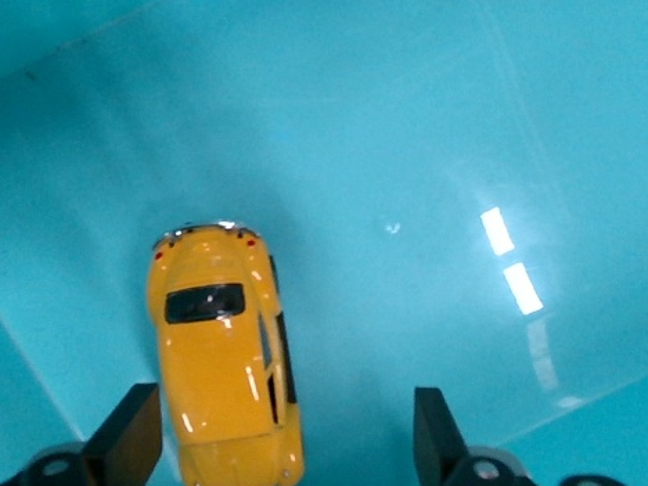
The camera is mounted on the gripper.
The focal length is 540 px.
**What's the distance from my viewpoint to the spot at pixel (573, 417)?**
I'd estimate 222 mm.

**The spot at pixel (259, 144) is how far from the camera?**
197 mm from the camera.

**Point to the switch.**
This photo doesn't show any switch.

